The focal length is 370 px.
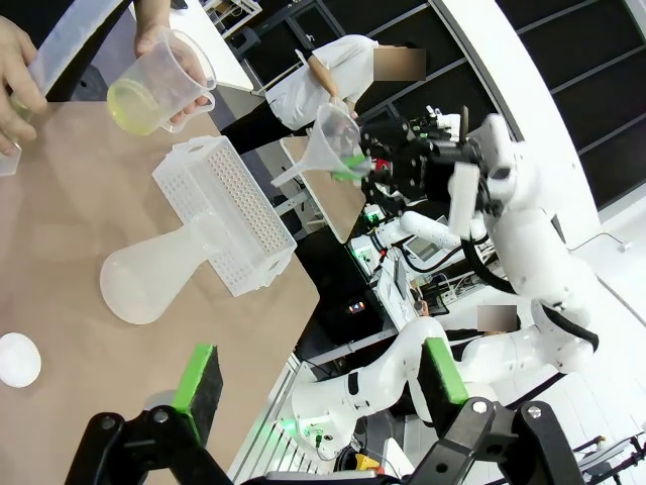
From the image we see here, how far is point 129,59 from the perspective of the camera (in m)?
2.113

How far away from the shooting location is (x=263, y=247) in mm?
802

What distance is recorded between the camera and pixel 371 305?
273.9 cm

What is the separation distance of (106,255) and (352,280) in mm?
1662

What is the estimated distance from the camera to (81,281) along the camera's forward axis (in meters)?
0.370

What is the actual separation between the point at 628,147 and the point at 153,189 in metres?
5.370

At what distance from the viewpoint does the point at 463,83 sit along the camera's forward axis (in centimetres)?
399.0

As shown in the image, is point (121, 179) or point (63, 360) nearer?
point (63, 360)

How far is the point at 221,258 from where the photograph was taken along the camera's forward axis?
0.607 meters

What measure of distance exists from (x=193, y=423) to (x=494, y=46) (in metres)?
4.658

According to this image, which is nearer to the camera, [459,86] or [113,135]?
[113,135]

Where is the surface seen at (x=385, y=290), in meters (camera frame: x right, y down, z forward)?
(0.335, 0.223, 1.917)

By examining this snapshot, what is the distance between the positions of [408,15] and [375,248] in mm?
3622

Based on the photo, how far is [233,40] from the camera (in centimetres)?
360.7

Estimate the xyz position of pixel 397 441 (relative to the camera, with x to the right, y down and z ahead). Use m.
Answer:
(0.678, 1.737, 2.939)

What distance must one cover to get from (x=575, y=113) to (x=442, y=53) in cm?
185.3

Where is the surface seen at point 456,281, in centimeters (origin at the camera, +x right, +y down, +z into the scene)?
(173.9, 42.5, 449.3)

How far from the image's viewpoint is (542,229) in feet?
1.433

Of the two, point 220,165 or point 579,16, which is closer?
point 220,165

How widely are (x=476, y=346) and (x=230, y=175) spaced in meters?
0.634

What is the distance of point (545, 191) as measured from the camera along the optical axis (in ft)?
1.358

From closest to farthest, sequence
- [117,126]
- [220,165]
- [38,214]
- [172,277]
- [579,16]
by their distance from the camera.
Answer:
[38,214] < [172,277] < [117,126] < [220,165] < [579,16]

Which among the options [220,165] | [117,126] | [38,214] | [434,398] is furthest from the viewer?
[220,165]
